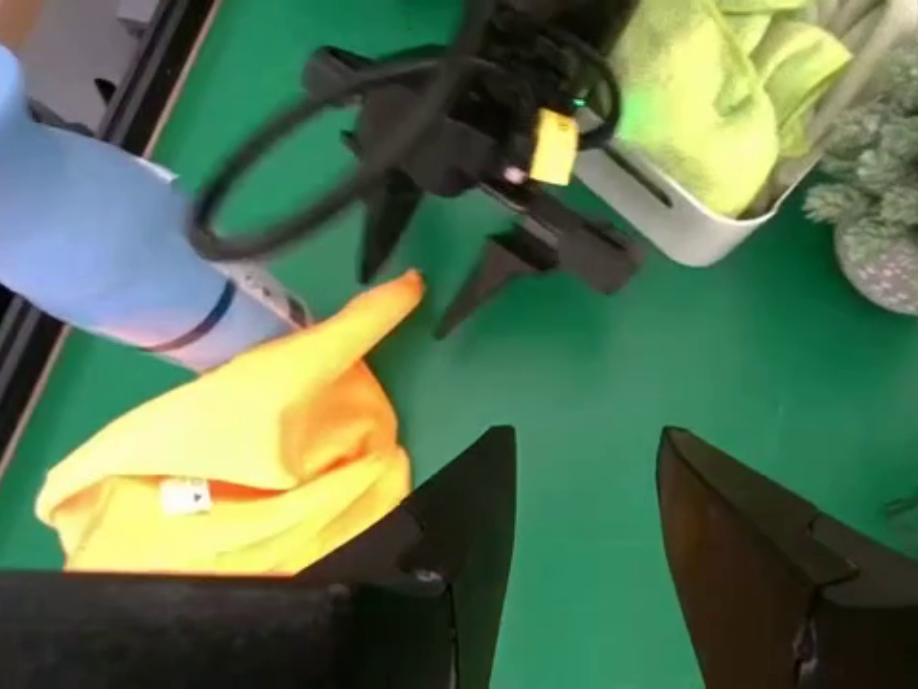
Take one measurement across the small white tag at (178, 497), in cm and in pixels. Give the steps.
True span ≈ 2.3 cm
Endpoints: (159, 497), (211, 497)
Span in the image = 211 − 159 = 52 px
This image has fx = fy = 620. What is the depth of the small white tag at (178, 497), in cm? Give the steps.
Distance from the camera = focal length × true span / span in the image = 620 × 2.3 / 52 = 27.4 cm
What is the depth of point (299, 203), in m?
0.38
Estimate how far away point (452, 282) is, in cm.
37.0
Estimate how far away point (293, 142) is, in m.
0.39
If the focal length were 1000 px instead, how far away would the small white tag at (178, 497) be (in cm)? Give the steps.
Distance from the camera = focal length × true span / span in the image = 1000 × 2.3 / 52 = 44.2 cm
